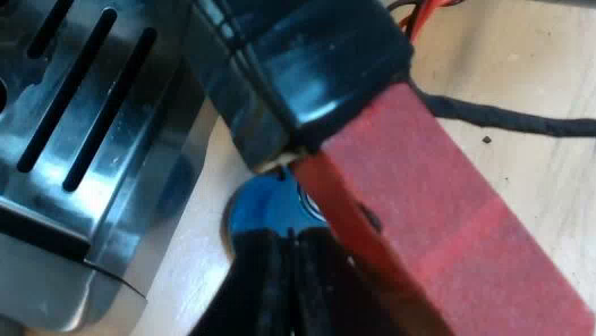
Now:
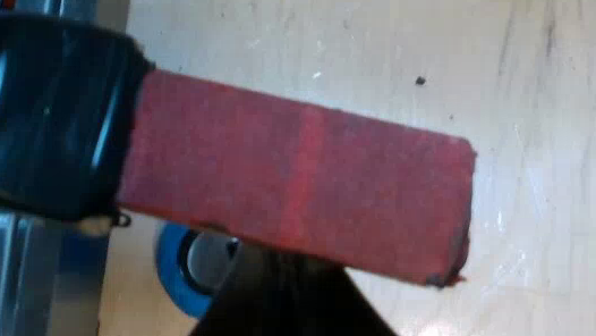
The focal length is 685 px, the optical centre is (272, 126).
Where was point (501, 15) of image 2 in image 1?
[561, 111]
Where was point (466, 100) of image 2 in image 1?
[521, 169]
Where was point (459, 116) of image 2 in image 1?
[513, 180]
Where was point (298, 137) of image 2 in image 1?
moved
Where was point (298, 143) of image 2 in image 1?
moved
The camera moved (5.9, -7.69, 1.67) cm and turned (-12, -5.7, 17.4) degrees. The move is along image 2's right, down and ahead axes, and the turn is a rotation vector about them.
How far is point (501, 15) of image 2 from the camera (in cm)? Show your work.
In image 1: (561, 111)
Lens distortion: small
Without the rotation = (561, 111) rotated by (12, 5.7, -17.4) degrees = (616, -144)
Parallax in y = -144 - 15 = -159 px
Pixels from centre = -144 - 126 = -270 px
Depth = (focal length * move down - pixels from centre * move ahead) / parallax = (685 * (-7.69) - (-270) * 1.67) / (-159) = (-5267.65 - (-450.9)) / (-159) = -4816.75 / (-159) = 30.3 cm
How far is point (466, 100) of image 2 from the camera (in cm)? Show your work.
In image 1: (521, 169)
Lens distortion: small
Without the rotation = (521, 169) rotated by (12, 5.7, -17.4) degrees = (586, -67)
Parallax in y = -67 - 100 = -167 px
Pixels from centre = -67 - 126 = -193 px
Depth = (focal length * move down - pixels from centre * move ahead) / parallax = (685 * (-7.69) - (-193) * 1.67) / (-167) = (-5267.65 - (-322.31)) / (-167) = -4945.34 / (-167) = 29.6 cm
